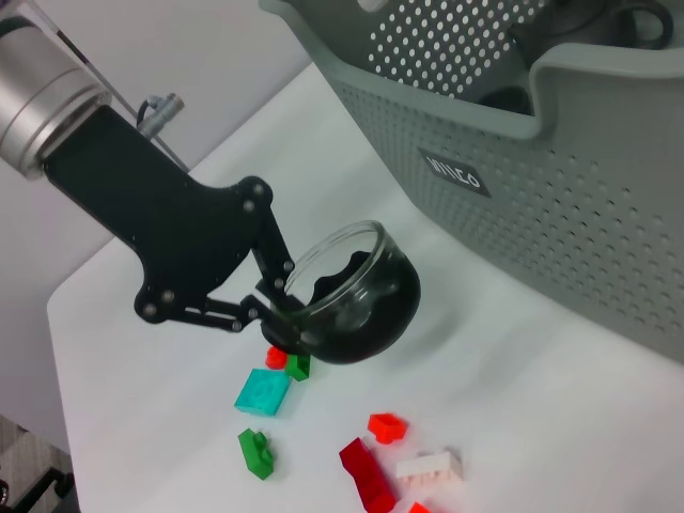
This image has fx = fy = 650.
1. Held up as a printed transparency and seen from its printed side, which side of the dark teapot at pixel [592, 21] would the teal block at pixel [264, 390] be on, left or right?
Left
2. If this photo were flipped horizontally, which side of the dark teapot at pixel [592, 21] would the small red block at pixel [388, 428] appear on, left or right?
Right
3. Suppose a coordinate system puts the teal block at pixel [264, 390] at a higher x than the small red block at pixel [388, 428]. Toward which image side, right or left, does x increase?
Left
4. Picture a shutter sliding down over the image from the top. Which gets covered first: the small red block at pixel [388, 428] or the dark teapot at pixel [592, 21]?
The dark teapot
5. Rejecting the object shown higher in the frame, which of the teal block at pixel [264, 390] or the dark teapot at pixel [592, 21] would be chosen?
The teal block
